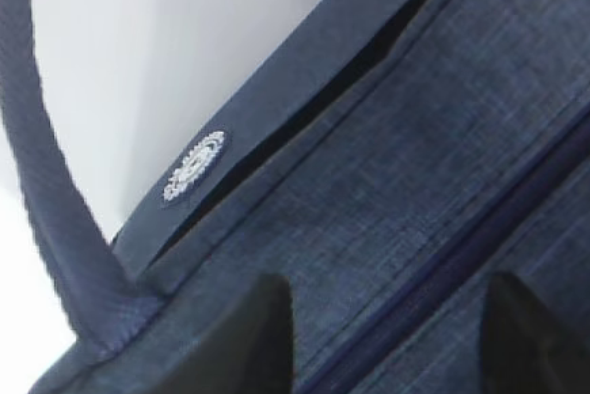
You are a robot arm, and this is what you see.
Image up/down needed from the tool axis for the bag @ (539,91): Up.
the bag @ (539,91) left or right of hand: Right.
